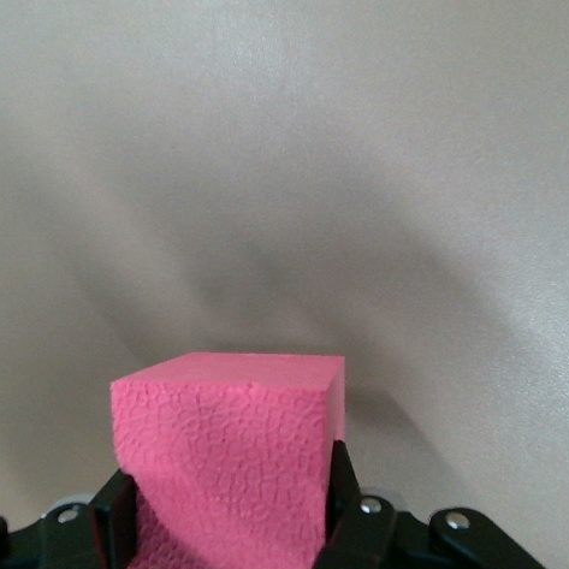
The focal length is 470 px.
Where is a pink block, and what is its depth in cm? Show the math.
Location: (224, 436)
Edge pixels: (119, 464), (329, 464)
Size in the image = 329 - 119 = 210 px
True size ≈ 5.9 cm
Depth = focal length · true size / size in the image = 470 · 5.9 / 210 = 13.2 cm
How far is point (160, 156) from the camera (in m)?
0.233
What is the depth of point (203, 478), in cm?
12.6
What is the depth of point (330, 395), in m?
0.130
